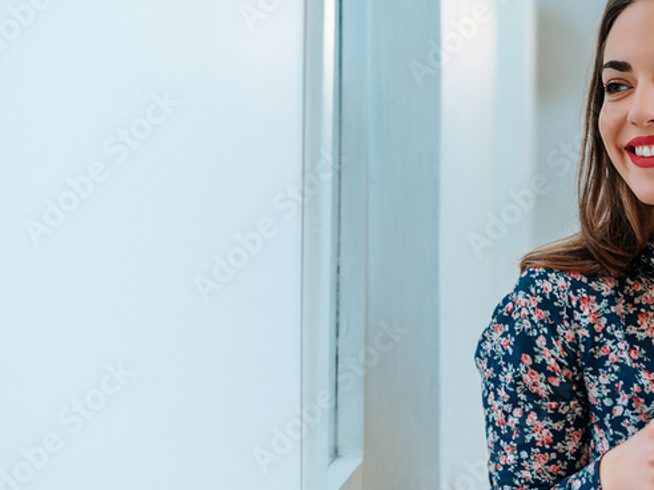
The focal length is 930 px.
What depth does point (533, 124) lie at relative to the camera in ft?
8.12

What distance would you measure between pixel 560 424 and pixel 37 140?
2.49 ft

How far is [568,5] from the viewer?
2438mm

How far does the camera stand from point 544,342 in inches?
41.7

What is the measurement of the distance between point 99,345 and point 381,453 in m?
1.02

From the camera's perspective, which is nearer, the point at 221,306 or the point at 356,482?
the point at 221,306

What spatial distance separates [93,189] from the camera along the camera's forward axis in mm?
504

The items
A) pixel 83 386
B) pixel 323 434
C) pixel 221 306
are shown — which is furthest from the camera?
pixel 323 434

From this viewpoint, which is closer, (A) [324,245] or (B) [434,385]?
(A) [324,245]

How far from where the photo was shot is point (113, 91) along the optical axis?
523 mm

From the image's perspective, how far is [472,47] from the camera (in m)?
1.74

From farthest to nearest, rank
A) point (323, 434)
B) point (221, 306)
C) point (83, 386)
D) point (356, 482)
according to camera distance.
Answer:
point (356, 482), point (323, 434), point (221, 306), point (83, 386)

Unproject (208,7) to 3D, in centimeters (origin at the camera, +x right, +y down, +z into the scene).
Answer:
(-8, -16, 64)

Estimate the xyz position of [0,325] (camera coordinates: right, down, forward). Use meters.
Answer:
(-0.15, 0.04, 0.44)

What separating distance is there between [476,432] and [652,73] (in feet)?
3.89

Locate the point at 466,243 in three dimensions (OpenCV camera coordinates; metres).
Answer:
(0.28, 0.00, 1.84)

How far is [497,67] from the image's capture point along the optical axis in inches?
86.3

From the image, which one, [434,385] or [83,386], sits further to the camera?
[434,385]

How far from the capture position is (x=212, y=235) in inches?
25.9

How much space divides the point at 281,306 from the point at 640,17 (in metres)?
0.57

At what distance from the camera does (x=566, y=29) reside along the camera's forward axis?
96.0 inches

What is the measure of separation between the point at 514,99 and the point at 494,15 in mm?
279

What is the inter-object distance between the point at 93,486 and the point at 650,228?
0.82 meters
